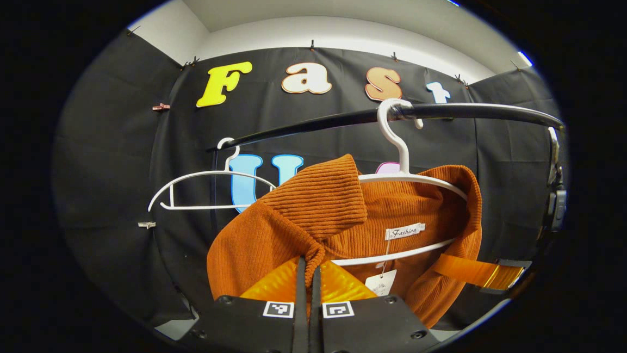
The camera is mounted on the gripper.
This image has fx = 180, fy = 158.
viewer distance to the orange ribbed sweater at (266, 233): 128 millimetres
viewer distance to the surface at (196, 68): 700 millimetres
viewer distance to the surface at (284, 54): 721 millimetres
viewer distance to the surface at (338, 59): 724 millimetres
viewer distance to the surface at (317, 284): 89 millimetres
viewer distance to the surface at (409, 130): 693 millimetres
